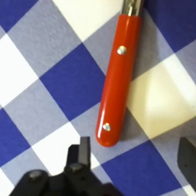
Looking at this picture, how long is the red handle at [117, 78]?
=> Somewhere around 8.5 cm.
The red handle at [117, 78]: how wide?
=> Looks like 1.6 cm.
